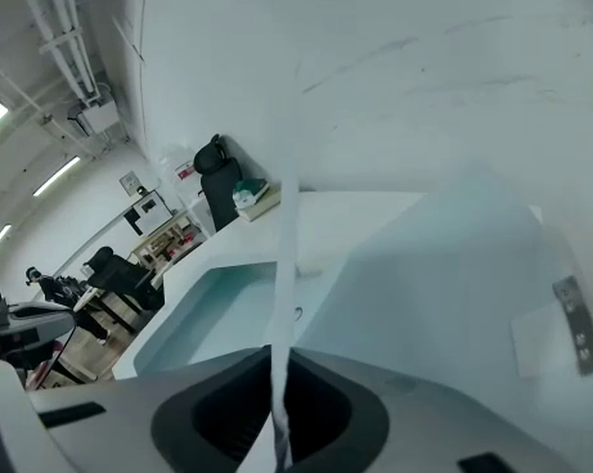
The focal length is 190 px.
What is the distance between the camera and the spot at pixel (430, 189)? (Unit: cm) Somewhere near 42 centimeters.
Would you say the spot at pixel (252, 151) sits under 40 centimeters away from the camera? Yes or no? no
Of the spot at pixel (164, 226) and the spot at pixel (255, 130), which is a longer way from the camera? The spot at pixel (164, 226) is deeper.
